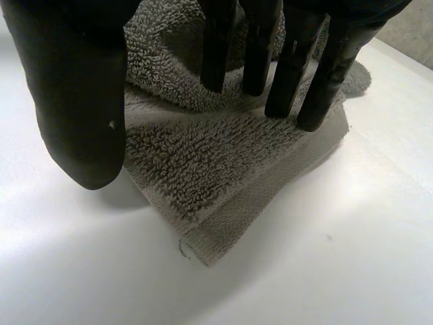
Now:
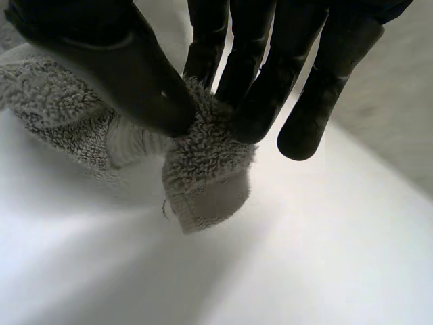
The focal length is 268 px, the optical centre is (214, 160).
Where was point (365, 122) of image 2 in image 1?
out of view
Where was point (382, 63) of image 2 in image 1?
out of view
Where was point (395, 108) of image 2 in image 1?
out of view
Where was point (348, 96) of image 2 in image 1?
out of view
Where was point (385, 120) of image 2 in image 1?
out of view
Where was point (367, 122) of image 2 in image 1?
out of view
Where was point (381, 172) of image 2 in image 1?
out of view
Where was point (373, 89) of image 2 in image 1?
out of view
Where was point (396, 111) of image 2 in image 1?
out of view
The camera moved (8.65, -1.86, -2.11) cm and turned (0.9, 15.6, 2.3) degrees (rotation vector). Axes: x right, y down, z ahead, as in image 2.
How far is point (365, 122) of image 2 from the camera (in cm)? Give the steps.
Same point in image 1: out of view, so can't triangulate
Depth ≈ 64.8 cm
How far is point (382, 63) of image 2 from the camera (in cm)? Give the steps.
Same point in image 1: out of view, so can't triangulate
Depth ≈ 60.1 cm
